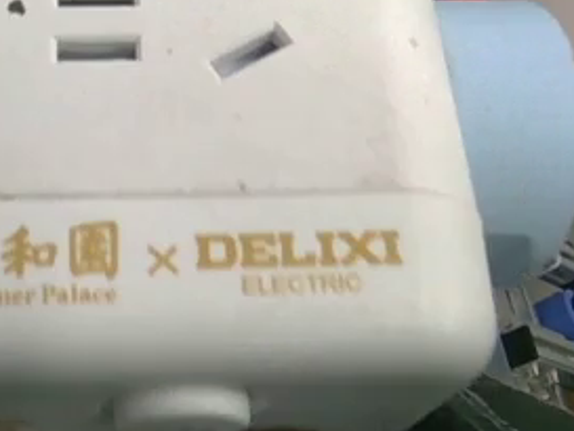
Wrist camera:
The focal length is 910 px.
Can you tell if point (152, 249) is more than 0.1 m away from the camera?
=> Nope.
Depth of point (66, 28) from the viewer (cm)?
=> 8.0 cm.
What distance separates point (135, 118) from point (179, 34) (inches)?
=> 0.4 in.
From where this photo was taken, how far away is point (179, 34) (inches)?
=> 3.2 in.
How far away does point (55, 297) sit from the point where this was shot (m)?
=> 0.073 m.
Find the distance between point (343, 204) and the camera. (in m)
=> 0.078 m.
